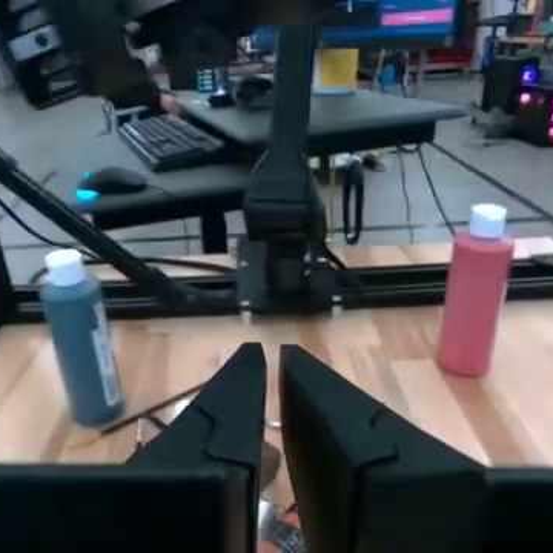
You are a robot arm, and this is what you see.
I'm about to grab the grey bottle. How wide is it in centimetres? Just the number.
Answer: 4.5
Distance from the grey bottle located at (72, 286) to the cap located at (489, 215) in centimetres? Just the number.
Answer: 35.6
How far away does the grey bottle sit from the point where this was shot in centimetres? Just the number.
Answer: 40.2
